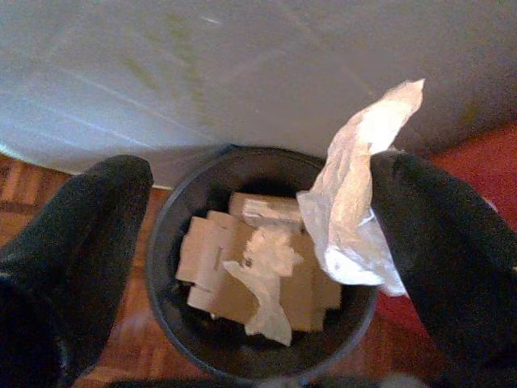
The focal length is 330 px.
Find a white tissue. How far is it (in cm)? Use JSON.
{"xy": [352, 252], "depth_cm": 10.5}
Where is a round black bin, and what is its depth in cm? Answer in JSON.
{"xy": [223, 343], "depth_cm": 45.1}
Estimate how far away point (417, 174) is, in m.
0.079
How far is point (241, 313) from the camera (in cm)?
48.3
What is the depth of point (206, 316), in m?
0.475
